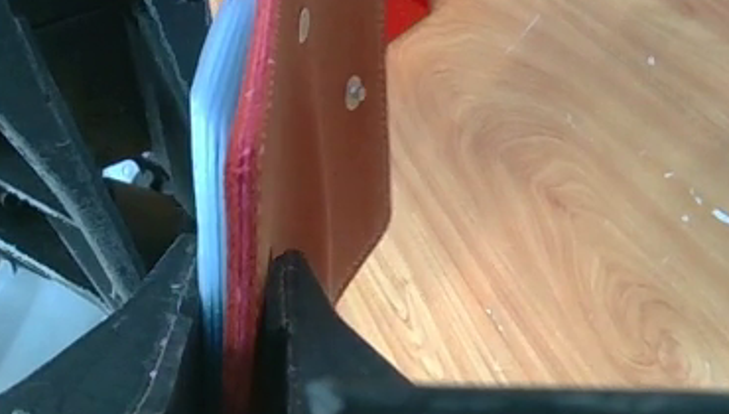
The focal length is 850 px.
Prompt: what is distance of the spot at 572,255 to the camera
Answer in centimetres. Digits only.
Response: 34.1

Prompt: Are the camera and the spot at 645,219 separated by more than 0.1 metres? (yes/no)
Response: yes

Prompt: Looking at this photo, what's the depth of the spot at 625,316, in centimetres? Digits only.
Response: 31.7

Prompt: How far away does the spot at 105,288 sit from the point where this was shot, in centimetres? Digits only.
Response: 19.9

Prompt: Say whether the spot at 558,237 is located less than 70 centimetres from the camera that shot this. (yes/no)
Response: yes

